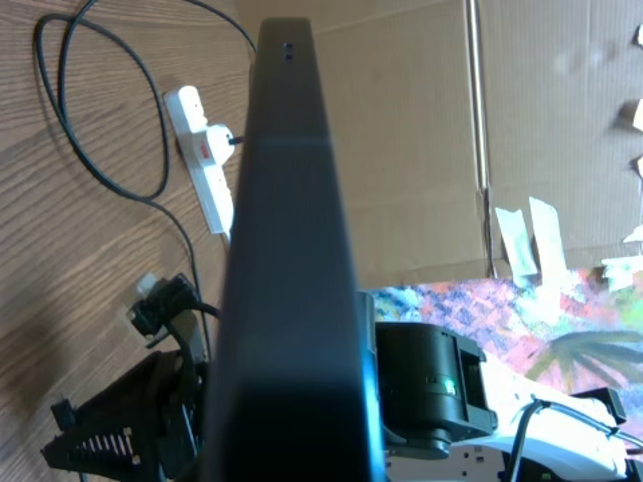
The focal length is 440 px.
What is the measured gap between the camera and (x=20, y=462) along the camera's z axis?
29.7cm

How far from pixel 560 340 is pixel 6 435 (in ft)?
3.737

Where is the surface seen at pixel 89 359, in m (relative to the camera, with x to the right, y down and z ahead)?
(-0.207, 0.106, 0.372)

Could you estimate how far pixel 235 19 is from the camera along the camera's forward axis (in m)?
0.847

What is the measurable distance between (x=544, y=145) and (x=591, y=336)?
0.495 metres

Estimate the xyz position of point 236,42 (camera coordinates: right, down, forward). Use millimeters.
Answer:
(-167, -389, 839)

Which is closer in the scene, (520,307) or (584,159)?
(584,159)

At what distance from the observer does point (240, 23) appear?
881mm

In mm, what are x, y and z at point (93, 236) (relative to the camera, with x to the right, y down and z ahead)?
(-216, -4, 397)

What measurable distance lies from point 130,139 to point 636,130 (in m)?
0.917

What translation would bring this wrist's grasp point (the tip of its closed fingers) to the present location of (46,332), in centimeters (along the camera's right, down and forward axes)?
(-21.3, 4.0, 23.7)

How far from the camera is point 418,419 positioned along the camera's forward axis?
27.2 cm

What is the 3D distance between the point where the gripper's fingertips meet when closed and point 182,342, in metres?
0.223

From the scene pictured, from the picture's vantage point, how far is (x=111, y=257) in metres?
0.420

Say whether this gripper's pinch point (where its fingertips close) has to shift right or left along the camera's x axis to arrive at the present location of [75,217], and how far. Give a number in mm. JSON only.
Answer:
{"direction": "left", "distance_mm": 216}

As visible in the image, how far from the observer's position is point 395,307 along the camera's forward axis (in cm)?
111.8

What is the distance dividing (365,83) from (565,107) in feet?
1.282

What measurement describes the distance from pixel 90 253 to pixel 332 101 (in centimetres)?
65.6

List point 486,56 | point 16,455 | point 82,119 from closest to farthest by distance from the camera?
point 16,455
point 82,119
point 486,56

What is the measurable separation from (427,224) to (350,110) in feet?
1.012

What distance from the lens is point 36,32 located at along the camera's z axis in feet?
1.184

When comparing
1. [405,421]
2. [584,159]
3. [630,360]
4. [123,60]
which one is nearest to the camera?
[405,421]

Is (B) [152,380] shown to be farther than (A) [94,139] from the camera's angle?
No

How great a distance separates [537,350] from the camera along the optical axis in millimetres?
1110

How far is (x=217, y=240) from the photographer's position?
651 mm

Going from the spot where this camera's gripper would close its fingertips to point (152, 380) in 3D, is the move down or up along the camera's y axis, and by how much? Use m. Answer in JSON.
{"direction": "down", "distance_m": 0.059}

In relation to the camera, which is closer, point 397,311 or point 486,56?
point 486,56
